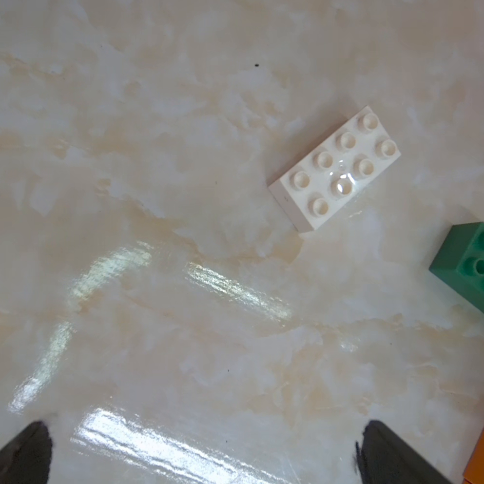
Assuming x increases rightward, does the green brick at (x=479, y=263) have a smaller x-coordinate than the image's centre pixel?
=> No.
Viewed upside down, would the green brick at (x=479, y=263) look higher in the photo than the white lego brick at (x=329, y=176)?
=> Yes.
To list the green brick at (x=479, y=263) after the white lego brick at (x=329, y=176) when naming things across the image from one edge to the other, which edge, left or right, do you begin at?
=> Left.
